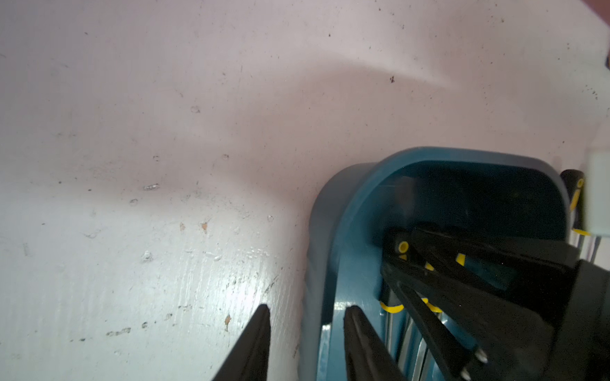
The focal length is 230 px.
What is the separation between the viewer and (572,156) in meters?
0.235

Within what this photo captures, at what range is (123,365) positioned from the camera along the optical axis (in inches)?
5.56

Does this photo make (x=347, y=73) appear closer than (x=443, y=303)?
No

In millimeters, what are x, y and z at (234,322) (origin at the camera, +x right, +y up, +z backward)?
(-47, -83, -158)

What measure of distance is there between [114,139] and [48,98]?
0.031m

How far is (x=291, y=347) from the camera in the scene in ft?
0.569

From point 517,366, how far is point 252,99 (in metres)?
0.172

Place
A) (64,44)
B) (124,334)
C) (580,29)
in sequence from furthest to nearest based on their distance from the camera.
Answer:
1. (580,29)
2. (124,334)
3. (64,44)

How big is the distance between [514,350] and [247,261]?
136 millimetres

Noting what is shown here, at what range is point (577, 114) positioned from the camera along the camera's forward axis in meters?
0.229

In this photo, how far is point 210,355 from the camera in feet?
0.512

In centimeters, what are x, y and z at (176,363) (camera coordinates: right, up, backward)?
(-8.2, -10.3, -15.0)

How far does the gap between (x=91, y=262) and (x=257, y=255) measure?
0.089 metres

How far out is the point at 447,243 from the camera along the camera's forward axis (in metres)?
0.154

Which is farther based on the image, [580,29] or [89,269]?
[580,29]

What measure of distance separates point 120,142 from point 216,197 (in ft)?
0.184

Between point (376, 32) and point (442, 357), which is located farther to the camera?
point (376, 32)

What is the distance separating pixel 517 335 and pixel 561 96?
243 mm

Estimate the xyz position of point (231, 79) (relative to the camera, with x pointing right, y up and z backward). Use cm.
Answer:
(-4.3, 6.1, -13.5)

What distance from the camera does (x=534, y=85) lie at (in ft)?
0.675

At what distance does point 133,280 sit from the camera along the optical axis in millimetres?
136

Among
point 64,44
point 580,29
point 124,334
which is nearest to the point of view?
point 64,44

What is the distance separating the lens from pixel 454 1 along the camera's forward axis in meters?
0.171
